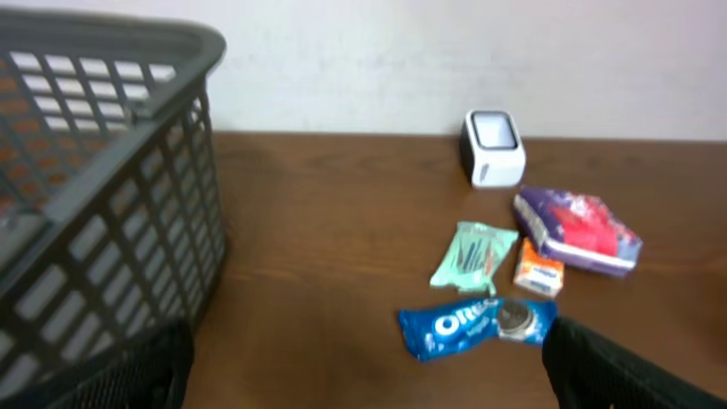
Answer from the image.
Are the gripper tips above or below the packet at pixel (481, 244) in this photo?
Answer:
below
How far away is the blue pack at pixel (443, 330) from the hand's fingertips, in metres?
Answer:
0.342 metres
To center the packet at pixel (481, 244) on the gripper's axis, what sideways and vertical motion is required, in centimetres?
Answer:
right by 15.3 centimetres / down by 19.2 centimetres
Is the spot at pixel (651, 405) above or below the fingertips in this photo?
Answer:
below
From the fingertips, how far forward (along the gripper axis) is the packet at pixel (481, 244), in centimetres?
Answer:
34.8 centimetres
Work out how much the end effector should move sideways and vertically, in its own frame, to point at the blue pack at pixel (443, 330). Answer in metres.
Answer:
right by 0.086 metres / down by 0.232 metres
